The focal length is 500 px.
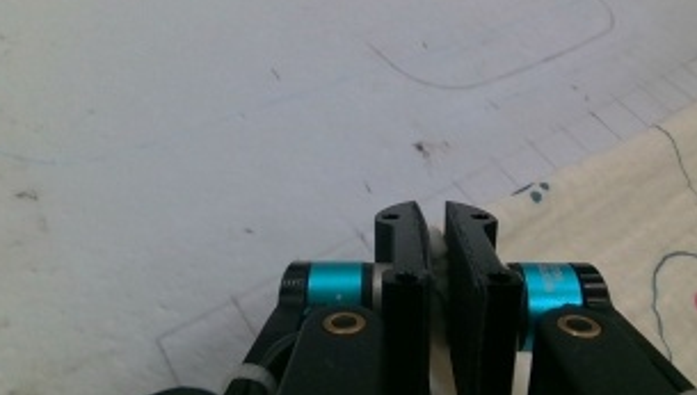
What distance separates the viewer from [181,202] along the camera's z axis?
0.462ft

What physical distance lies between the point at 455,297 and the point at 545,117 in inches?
4.97

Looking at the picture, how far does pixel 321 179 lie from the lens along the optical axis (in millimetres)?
154

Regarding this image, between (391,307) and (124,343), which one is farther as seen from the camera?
(124,343)

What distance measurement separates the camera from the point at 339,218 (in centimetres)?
14.6

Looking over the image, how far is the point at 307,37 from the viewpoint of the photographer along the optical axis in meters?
0.194

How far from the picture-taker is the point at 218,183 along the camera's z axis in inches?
5.76

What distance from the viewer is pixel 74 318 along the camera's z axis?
117 mm

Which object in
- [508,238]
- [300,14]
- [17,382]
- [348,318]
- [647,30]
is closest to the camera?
[348,318]

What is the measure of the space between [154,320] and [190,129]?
0.206 feet

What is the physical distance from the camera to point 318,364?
6.1 centimetres

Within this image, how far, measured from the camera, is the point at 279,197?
147 millimetres

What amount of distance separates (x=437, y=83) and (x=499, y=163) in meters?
0.042

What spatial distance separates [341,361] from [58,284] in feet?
0.297

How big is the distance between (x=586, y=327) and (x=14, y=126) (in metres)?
0.155

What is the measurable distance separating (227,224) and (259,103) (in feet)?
0.160

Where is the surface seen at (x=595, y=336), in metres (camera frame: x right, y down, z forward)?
(0.034, 0.019, 0.065)

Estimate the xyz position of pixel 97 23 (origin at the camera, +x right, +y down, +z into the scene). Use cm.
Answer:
(-8.6, -5.9, 17.9)

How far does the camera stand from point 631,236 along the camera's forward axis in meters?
0.157

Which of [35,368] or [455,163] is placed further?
[455,163]

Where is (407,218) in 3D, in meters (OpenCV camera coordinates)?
(0.012, 0.004, 0.096)

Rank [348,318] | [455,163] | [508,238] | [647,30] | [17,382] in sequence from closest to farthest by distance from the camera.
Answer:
1. [348,318]
2. [17,382]
3. [508,238]
4. [455,163]
5. [647,30]

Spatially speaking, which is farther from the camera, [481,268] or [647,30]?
[647,30]
